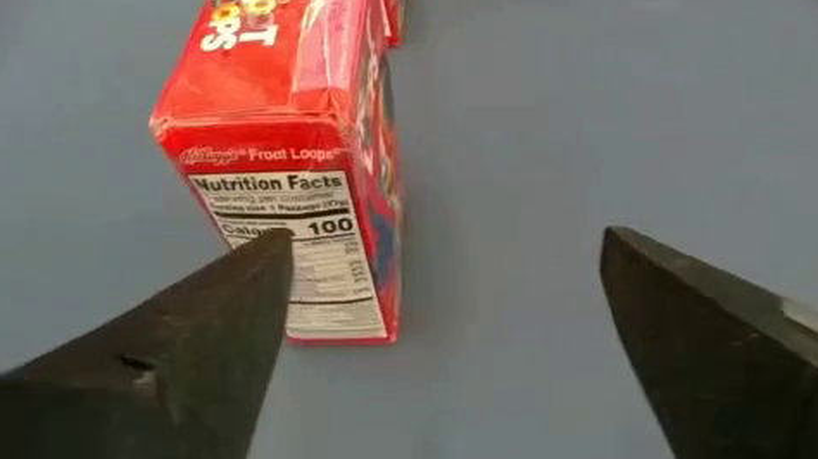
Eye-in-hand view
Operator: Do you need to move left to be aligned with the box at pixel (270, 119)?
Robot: yes
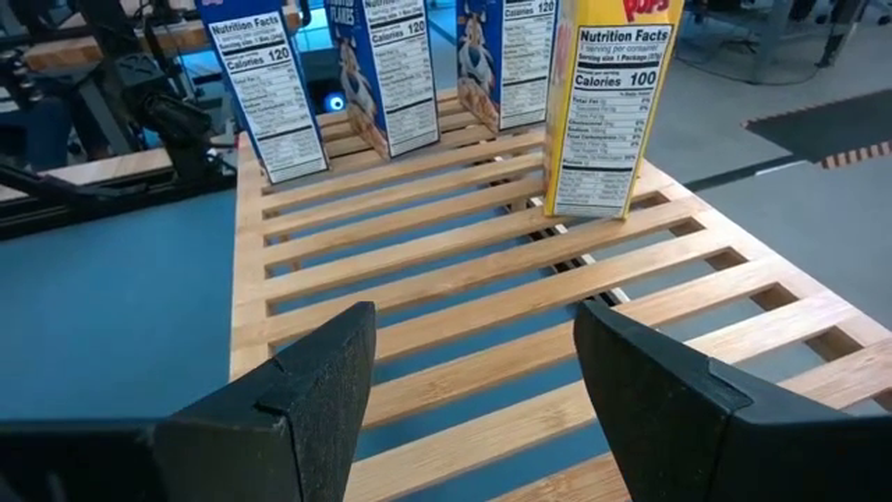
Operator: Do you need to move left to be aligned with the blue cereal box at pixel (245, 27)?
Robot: yes
